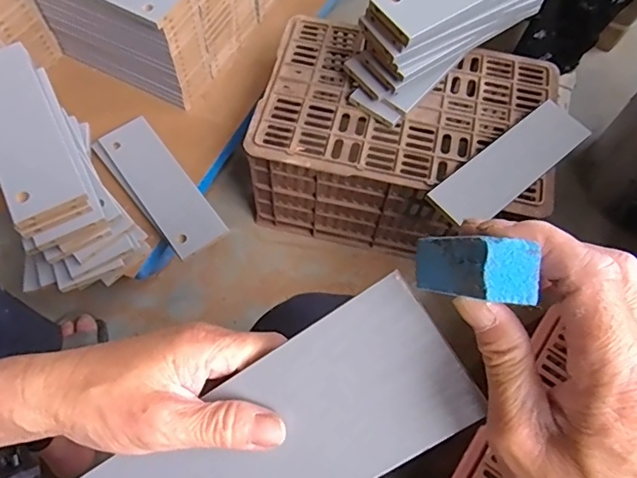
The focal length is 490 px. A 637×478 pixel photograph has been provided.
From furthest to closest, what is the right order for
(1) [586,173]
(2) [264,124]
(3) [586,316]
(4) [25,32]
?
(1) [586,173] → (4) [25,32] → (2) [264,124] → (3) [586,316]

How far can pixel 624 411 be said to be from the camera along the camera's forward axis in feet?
0.590

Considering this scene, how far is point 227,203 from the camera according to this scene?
0.939m

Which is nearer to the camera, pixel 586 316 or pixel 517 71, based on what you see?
pixel 586 316

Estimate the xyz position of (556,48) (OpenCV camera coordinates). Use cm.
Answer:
(42.2, -33.7, 87.6)

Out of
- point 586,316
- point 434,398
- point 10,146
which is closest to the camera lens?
point 586,316

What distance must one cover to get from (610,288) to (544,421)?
2.40 inches

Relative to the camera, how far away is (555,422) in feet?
0.657

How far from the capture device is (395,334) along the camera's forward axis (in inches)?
9.91

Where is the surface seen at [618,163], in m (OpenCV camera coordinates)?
(0.521, -0.132, 0.860)

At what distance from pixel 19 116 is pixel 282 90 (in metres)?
0.362

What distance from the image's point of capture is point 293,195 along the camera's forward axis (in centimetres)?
82.4

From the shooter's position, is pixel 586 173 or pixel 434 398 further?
pixel 586 173

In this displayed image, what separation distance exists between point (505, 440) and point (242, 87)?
30.72 inches

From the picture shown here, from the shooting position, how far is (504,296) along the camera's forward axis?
18.4 cm

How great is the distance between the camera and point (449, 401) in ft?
0.801

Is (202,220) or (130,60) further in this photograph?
(130,60)

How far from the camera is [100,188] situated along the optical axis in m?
0.627

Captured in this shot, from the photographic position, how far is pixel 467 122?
2.450 ft

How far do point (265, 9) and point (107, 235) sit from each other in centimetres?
56.5

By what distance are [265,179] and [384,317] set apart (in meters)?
0.571

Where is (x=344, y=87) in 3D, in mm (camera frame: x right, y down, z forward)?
(40, -234, 764)

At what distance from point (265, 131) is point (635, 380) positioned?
2.070 feet
